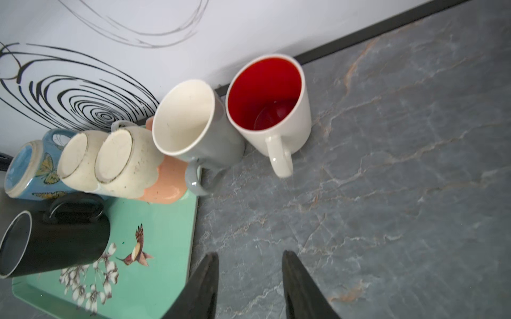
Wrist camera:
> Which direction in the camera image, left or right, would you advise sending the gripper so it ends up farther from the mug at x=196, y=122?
Right.
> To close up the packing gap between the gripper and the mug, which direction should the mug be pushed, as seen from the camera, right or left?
Right.
